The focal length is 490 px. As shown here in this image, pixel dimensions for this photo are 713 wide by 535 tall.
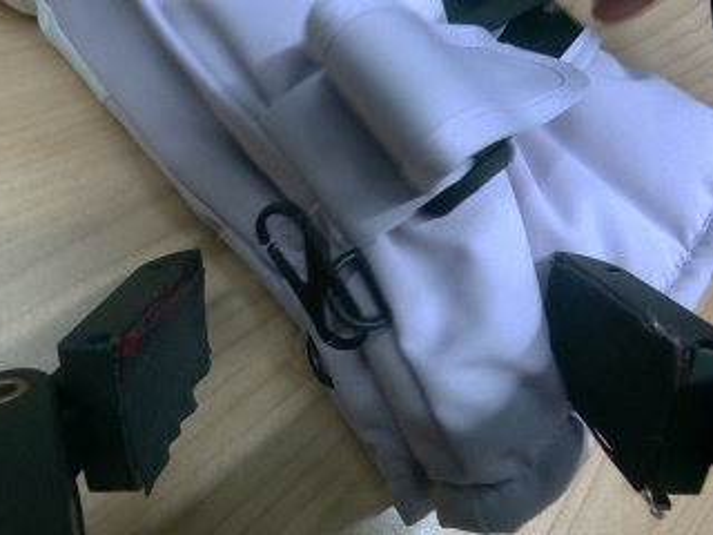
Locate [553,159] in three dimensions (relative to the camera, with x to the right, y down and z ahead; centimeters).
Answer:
(4.6, -2.5, 11.5)

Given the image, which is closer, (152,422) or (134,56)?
(152,422)

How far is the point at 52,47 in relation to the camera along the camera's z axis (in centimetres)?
11.5

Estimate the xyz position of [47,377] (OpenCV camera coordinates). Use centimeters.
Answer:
(-4.1, 1.5, 6.1)

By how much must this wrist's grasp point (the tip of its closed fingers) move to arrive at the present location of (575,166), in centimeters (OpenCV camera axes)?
(4.8, -3.1, 0.2)

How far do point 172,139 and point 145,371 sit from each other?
5.0 cm

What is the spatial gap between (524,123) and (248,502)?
0.279 ft

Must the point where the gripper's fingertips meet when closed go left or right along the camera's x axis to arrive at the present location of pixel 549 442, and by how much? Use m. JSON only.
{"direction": "right", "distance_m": 0.031}

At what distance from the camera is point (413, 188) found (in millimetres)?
77

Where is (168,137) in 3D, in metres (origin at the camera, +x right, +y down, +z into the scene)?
(-0.038, -0.026, 0.095)

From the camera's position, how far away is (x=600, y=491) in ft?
0.41

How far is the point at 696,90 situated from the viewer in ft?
0.74

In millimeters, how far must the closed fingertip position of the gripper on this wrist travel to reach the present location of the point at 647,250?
66

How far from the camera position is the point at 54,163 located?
0.346 feet

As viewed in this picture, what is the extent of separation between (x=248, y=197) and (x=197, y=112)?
20 mm

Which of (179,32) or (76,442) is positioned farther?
(179,32)

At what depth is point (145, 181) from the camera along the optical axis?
111 mm

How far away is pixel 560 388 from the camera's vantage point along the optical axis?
0.299ft

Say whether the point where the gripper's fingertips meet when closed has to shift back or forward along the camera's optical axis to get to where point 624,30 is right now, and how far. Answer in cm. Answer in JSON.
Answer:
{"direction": "forward", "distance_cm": 11.2}

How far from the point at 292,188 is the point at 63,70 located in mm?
72

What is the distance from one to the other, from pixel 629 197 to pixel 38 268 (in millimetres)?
134

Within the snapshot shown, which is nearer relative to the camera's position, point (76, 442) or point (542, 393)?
point (76, 442)

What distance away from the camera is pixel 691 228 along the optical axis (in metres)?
0.12

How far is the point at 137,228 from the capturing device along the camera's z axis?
0.11 metres
